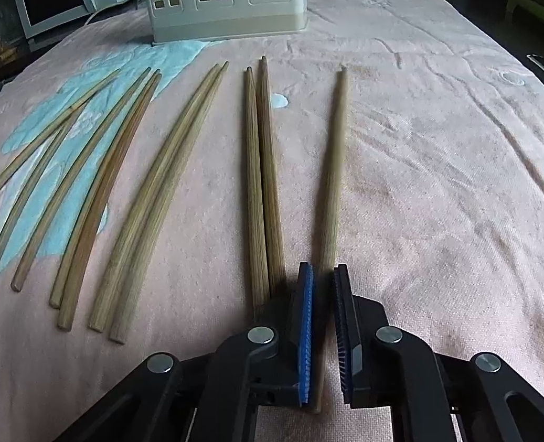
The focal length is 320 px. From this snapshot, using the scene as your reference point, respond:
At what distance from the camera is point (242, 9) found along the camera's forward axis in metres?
0.291

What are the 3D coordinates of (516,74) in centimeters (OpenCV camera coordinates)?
(24.1, -14.4, 22.9)

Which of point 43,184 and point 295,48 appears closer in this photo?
point 43,184

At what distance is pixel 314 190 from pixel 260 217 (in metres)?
0.032

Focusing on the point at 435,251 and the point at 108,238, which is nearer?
the point at 435,251

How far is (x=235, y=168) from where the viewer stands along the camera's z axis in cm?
18.0

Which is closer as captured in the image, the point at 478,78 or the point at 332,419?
the point at 332,419

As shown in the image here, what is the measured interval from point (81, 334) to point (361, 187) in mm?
156

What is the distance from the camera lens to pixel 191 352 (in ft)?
0.386

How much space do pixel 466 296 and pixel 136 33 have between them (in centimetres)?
51.4

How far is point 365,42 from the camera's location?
277 mm

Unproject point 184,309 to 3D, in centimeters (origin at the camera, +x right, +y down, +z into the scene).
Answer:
(-3.7, 3.7, 13.0)

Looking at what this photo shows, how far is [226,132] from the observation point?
20.1cm

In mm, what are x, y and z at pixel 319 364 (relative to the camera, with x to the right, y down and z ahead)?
(16, 52, 108)

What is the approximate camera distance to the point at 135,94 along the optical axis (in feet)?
0.843

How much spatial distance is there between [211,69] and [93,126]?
11.7 centimetres

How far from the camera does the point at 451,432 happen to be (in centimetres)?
4.2

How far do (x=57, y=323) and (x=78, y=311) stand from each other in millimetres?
14

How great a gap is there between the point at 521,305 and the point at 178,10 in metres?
0.402

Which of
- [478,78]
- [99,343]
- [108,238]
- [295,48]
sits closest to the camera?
[99,343]

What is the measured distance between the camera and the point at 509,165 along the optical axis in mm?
155

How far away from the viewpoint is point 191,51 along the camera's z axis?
0.302 meters

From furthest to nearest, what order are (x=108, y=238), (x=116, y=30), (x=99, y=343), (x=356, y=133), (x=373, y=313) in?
(x=116, y=30) → (x=356, y=133) → (x=108, y=238) → (x=99, y=343) → (x=373, y=313)
